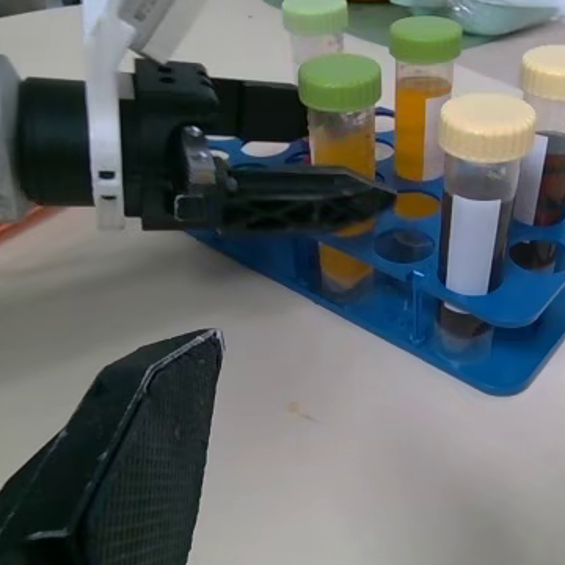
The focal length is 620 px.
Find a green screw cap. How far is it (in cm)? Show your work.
Position in the image: (426, 40)
Edge pixels: (391, 40), (460, 40)
Size in pixels = 460 - 391 = 69 px
True size ≈ 3.3 cm
Depth = focal length × true size / size in pixels = 620 × 3.3 / 69 = 29.7 cm
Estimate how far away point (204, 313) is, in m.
0.32
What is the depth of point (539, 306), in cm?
25.7
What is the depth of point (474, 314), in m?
0.26
